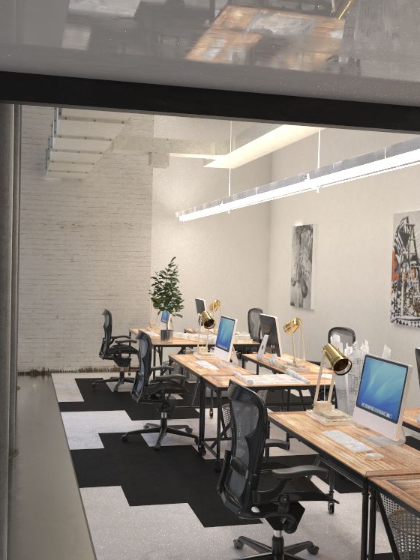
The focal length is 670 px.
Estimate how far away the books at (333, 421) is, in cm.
437.6
